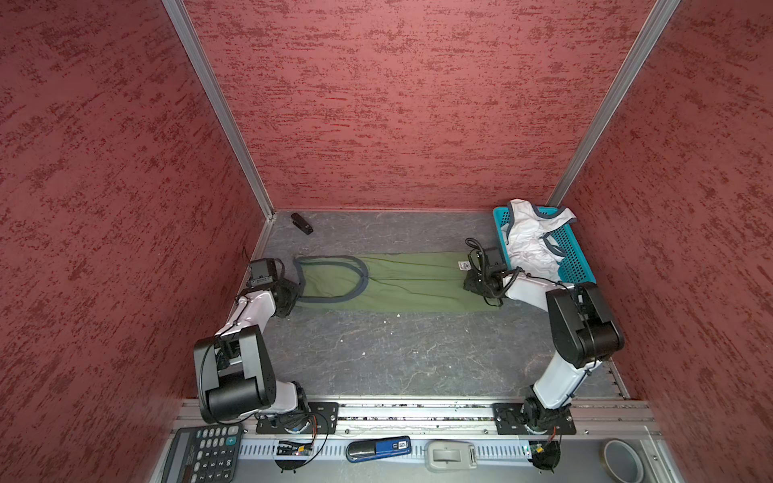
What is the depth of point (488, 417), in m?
0.767
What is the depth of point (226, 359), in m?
0.473
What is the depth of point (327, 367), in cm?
84.1
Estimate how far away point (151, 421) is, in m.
0.672
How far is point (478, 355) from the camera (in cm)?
86.8
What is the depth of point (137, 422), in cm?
63.8
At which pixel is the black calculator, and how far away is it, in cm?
(197, 451), 68.4 cm
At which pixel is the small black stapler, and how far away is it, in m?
(297, 219), 1.171 m
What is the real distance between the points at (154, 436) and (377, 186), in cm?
96.4
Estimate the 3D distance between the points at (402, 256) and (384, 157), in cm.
36.8
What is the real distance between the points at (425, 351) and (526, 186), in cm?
76.8
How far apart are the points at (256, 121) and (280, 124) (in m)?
0.077
